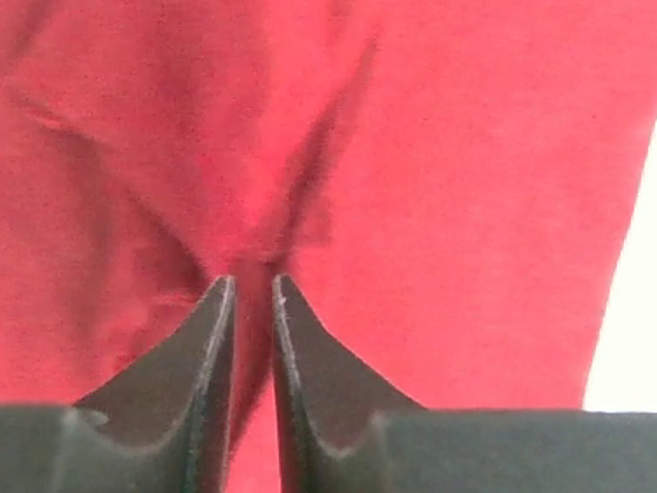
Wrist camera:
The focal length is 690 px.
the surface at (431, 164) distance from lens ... 20 cm
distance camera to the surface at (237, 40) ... 17 cm
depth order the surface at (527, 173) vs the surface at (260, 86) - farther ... the surface at (527, 173)
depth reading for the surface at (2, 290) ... 17 cm
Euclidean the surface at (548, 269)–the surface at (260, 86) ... 11 cm
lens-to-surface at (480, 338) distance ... 22 cm
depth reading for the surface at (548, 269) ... 22 cm
